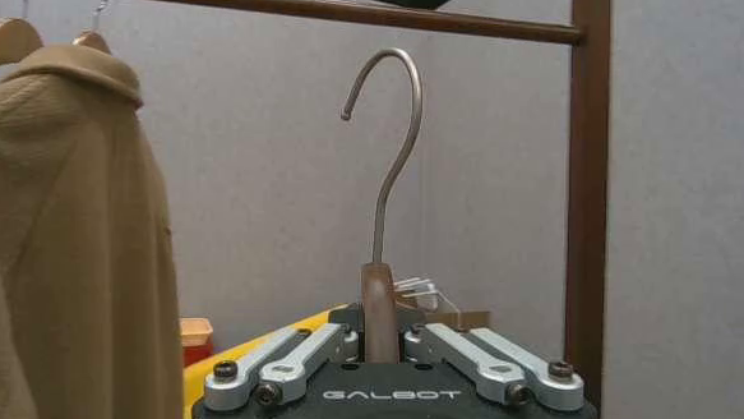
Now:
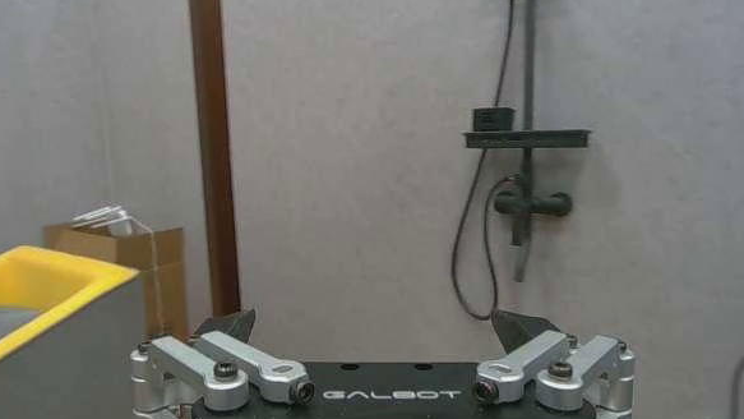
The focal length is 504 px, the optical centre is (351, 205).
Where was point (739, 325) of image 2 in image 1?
out of view
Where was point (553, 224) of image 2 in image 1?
out of view
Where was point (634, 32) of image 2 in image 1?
out of view
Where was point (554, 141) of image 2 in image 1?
out of view
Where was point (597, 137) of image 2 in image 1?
out of view
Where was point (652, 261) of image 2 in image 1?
out of view
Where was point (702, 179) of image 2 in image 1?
out of view
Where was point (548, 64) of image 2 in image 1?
out of view
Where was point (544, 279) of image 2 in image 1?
out of view
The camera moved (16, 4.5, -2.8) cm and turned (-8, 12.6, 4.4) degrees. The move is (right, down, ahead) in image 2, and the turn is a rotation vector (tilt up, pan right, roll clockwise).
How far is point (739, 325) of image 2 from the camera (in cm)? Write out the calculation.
Match in image 1: out of view, so can't triangulate
Estimated depth ≈ 106.6 cm
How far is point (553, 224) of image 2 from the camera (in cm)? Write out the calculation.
Match in image 1: out of view, so can't triangulate
Estimated depth ≈ 125.9 cm
